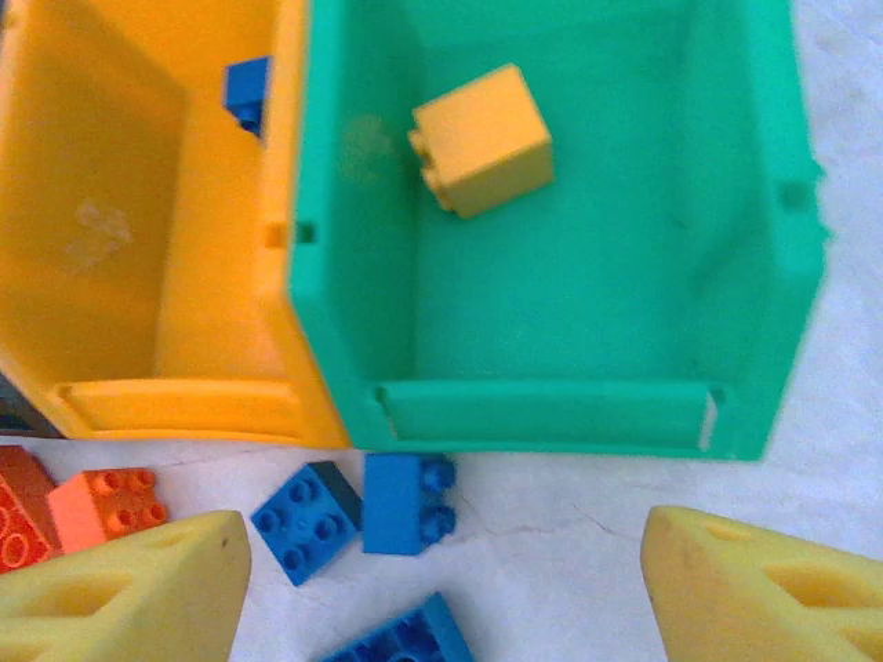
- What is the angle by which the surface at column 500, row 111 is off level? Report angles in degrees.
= 2
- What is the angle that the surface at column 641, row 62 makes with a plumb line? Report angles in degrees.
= 89
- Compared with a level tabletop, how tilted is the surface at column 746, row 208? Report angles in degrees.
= 88
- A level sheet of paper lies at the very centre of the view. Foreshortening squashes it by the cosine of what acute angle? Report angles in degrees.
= 19
